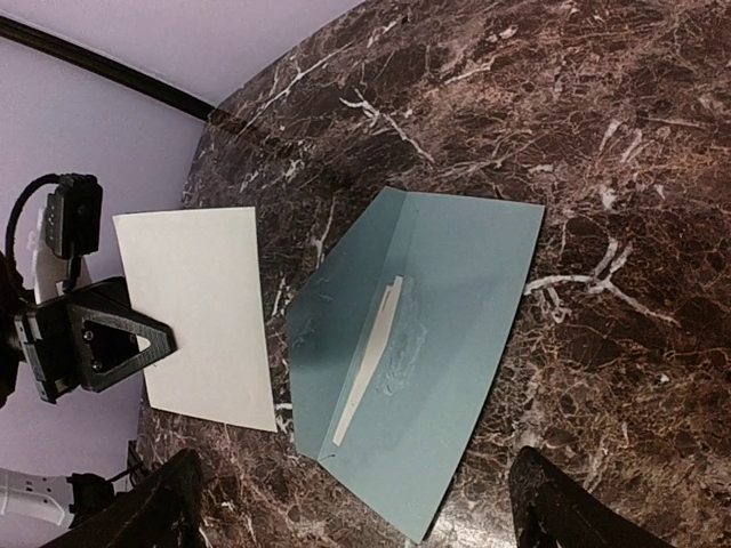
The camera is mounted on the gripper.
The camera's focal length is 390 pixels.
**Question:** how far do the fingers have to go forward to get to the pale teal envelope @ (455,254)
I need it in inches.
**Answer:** About 6.4 in.

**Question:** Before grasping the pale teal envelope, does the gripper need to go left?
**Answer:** No.

